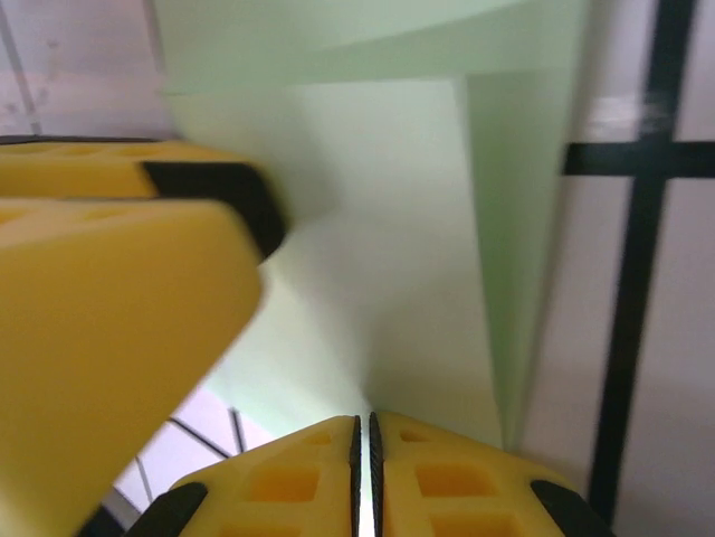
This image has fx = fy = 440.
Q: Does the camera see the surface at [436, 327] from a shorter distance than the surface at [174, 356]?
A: no
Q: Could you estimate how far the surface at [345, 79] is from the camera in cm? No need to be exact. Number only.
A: 7
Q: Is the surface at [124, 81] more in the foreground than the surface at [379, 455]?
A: no
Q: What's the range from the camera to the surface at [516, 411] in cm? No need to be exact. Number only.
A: 7
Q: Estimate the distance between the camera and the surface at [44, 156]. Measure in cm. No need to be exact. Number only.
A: 8
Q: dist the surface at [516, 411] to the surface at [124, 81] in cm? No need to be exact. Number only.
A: 13
